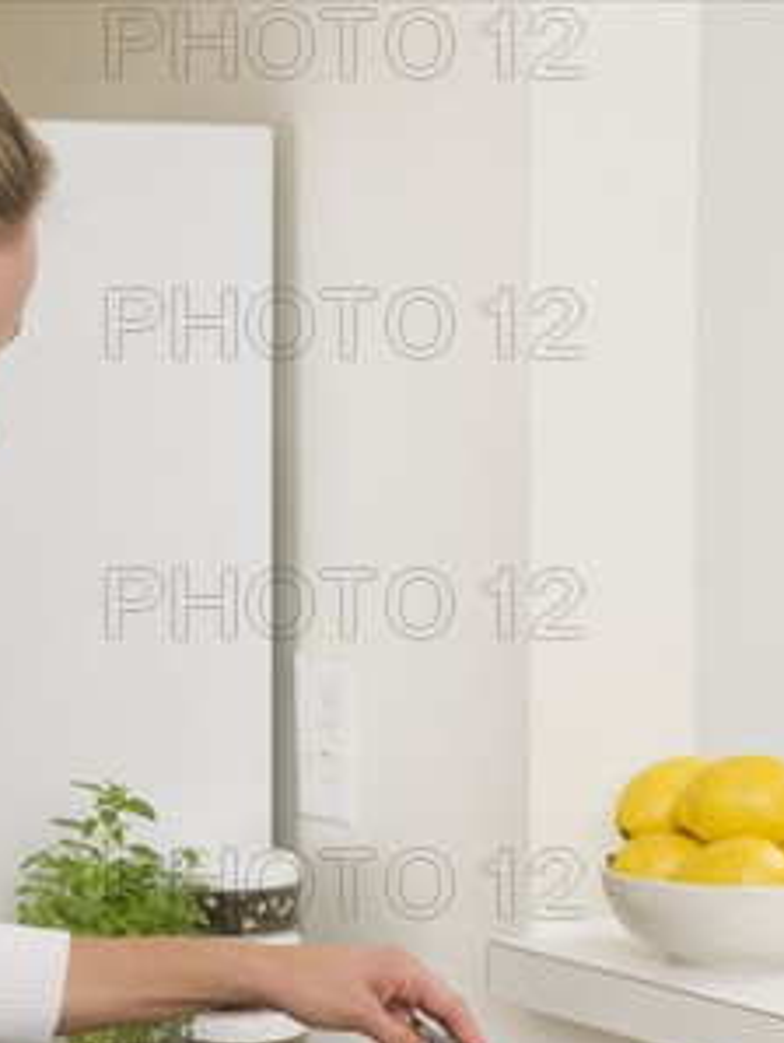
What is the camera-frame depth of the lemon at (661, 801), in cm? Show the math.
Edges: (619, 835), (702, 760)
True size across the view ≈ 6.6 cm
Size in pixels = √((702 − 619)² + (835 − 760)²) = 112 px
Focal length ≈ 4720 px
Depth = focal length × true size / size in pixels = 4720 × 6.6 / 112 = 278.1 cm
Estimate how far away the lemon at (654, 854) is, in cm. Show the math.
Edges: (619, 844), (695, 856)
True size across the view ≈ 4.5 cm
Size in pixels = √((695 − 619)² + (856 − 844)²) = 77 px
Depth = focal length × true size / size in pixels = 4720 × 4.5 / 77 = 275.8 cm
